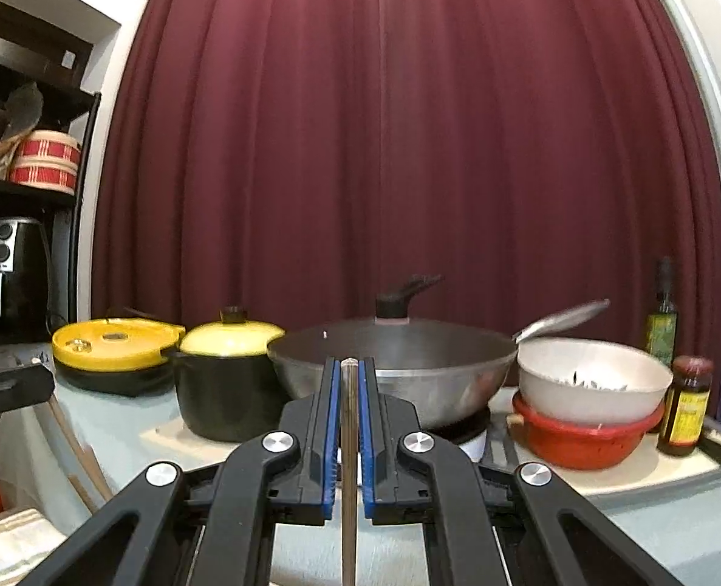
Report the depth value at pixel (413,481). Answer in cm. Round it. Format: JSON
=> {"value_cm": 7}
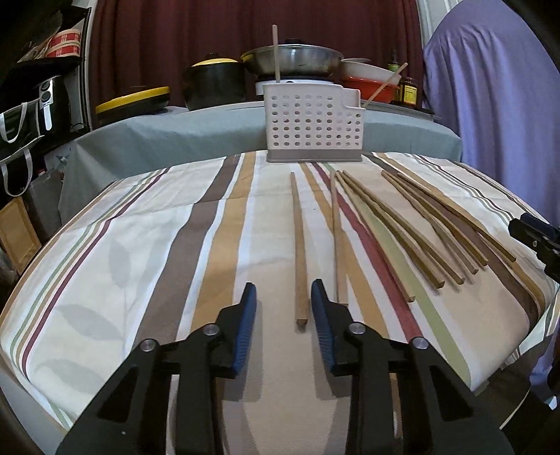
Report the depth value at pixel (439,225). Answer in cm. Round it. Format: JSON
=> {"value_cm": 18}
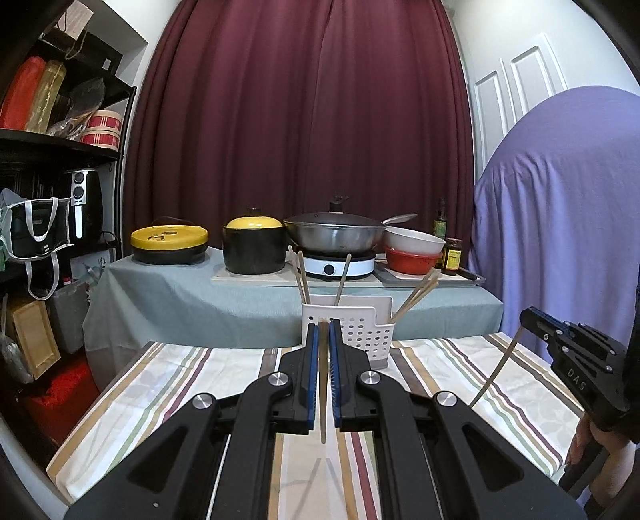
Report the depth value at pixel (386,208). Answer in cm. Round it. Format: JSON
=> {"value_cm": 112}
